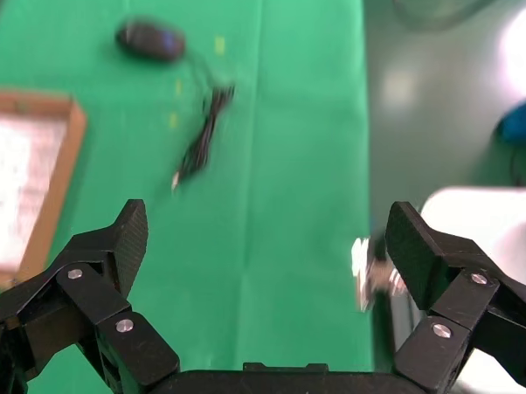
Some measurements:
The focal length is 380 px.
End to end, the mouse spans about 98 millimeters.
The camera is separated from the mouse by 536 millimeters.
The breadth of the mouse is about 52 millimeters.
